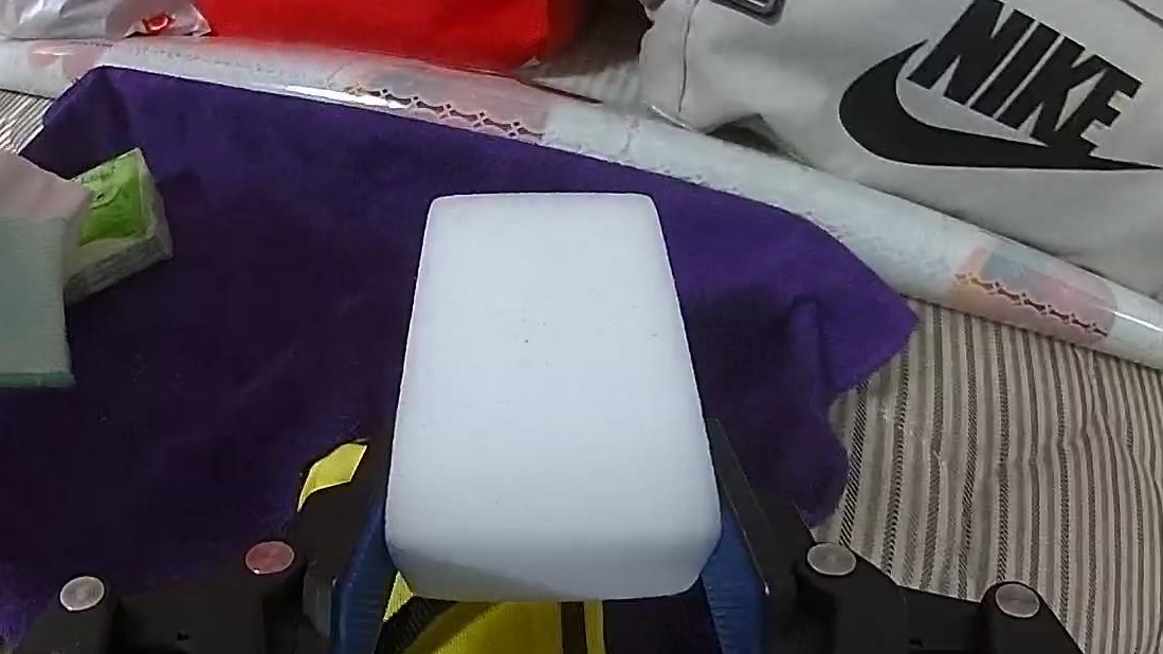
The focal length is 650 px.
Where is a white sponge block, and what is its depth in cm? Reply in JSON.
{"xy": [550, 466], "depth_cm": 9.3}
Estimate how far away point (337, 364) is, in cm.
19.9
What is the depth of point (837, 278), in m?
0.189
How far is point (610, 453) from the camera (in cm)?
9.5
